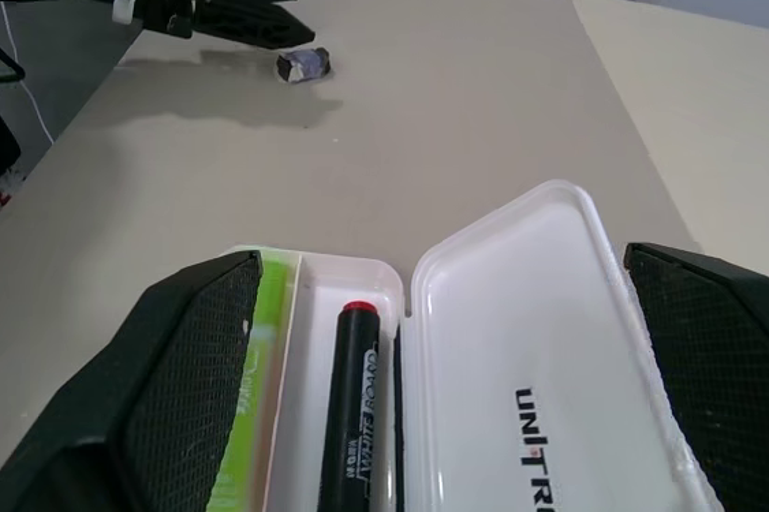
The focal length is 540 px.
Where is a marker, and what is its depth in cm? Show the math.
Position in the image: (347, 459)
Endpoints: (326, 423), (373, 426)
Size in the image = sqrt((373 - 326)^2 + (426 - 423)^2) = 47 px
Real size ≈ 1.7 cm
Distance from the camera = focal length * real size / size in the image = 540 * 1.7 / 47 = 19.5 cm
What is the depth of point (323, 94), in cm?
36.2
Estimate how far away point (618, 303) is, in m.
0.17
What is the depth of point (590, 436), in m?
0.15
